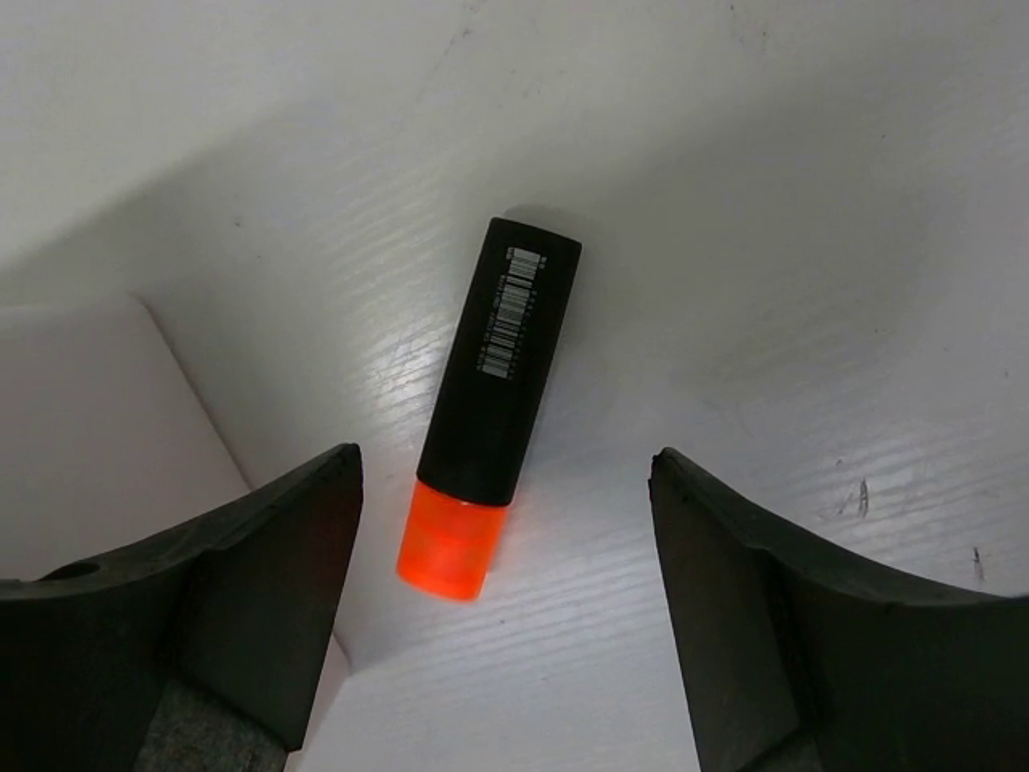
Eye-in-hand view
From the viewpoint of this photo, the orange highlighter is 6.2 inches away.
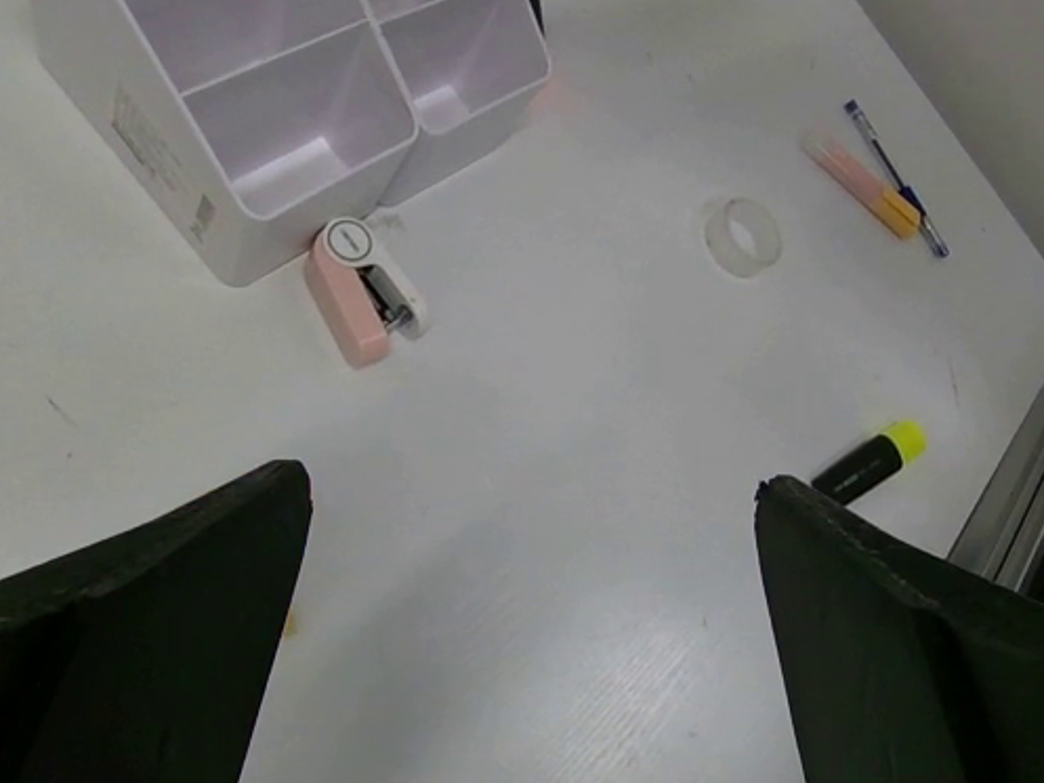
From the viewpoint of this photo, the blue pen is 26.5 inches away.
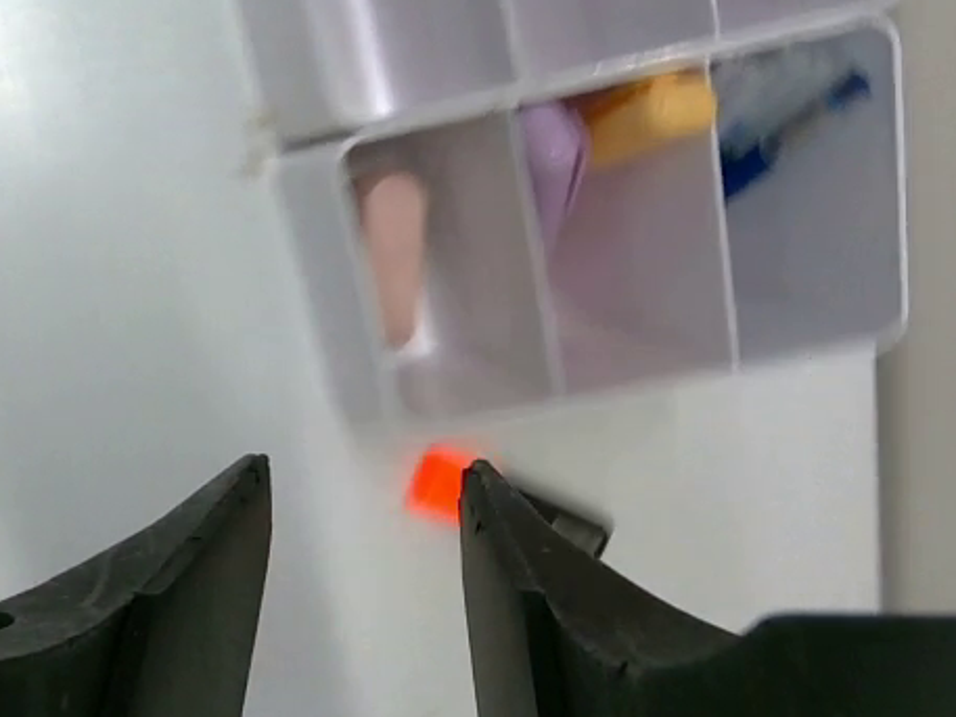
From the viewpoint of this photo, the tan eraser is 10.5 inches away.
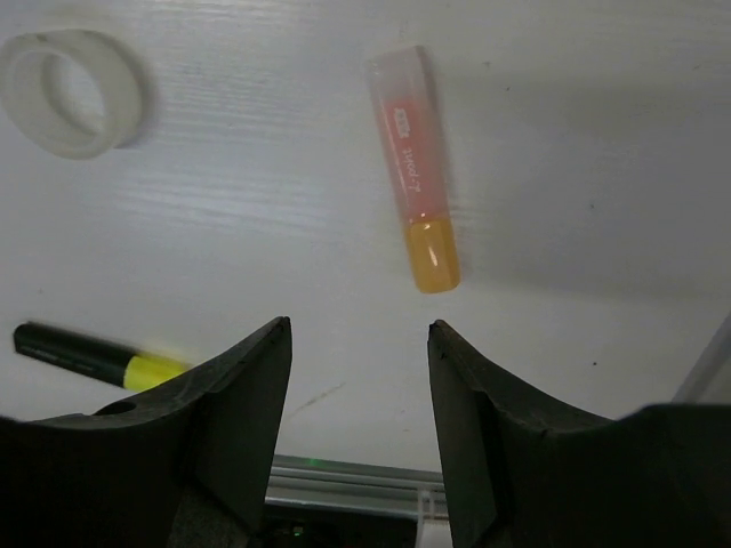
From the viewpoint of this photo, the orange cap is 8.5 inches away.
